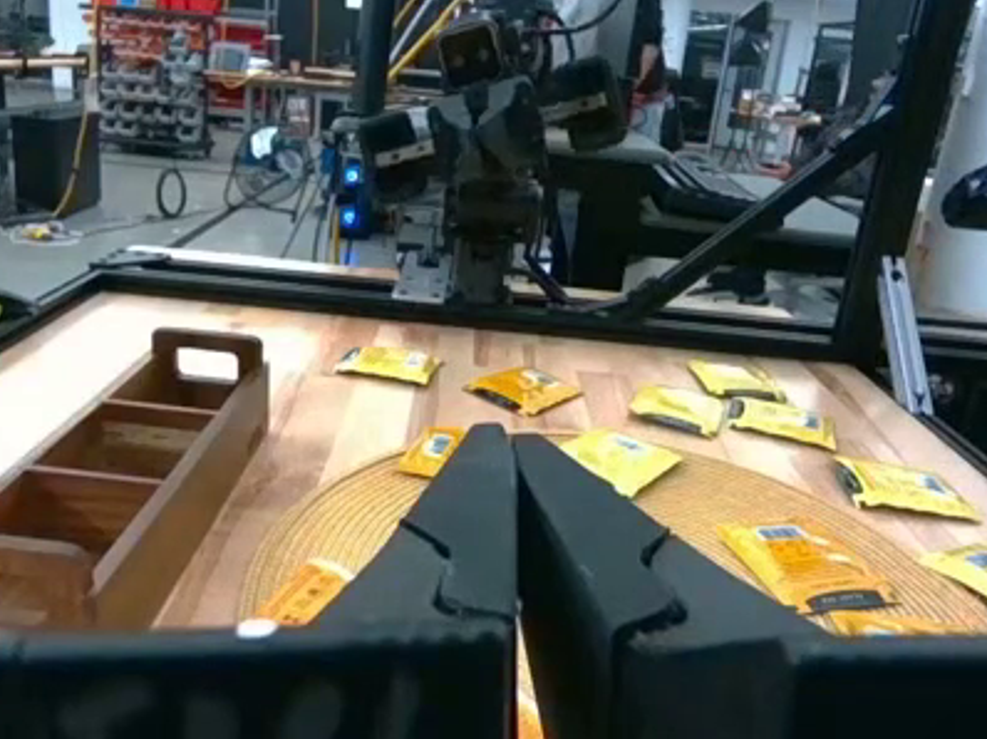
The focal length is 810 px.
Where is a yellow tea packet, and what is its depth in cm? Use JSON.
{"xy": [894, 487], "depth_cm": 55.6}
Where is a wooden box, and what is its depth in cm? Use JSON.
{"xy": [150, 455], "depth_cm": 44.8}
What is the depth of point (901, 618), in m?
0.418
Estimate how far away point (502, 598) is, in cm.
6.3
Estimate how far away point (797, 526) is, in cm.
49.1
